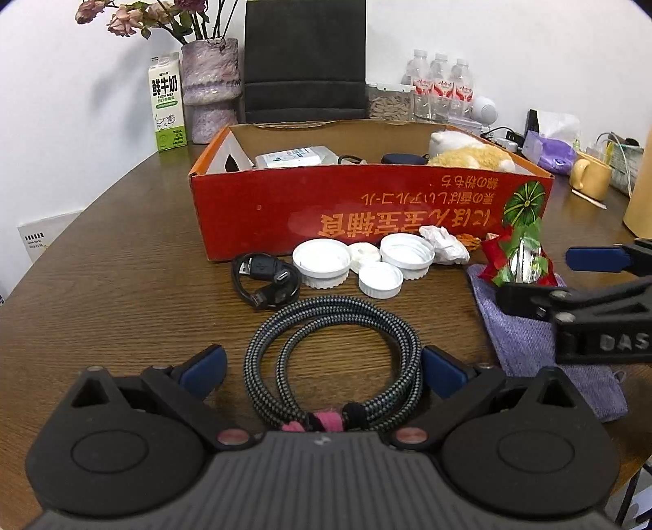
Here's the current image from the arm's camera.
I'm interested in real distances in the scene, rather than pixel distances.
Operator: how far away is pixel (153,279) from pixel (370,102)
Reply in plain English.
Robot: Around 0.573m, point to point.
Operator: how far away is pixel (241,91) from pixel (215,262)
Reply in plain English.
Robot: Around 0.517m, point to point.
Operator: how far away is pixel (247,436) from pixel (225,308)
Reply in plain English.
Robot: Around 0.139m, point to point.
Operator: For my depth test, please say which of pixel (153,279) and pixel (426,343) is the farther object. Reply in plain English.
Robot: The more distant is pixel (153,279).
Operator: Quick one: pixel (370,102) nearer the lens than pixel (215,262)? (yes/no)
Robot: No.
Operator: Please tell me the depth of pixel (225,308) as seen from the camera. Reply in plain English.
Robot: I'd estimate 0.190m.
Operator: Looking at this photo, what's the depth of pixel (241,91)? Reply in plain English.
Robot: Estimated at 0.563m.
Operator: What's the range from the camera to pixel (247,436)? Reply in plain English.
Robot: 0.060m from the camera.
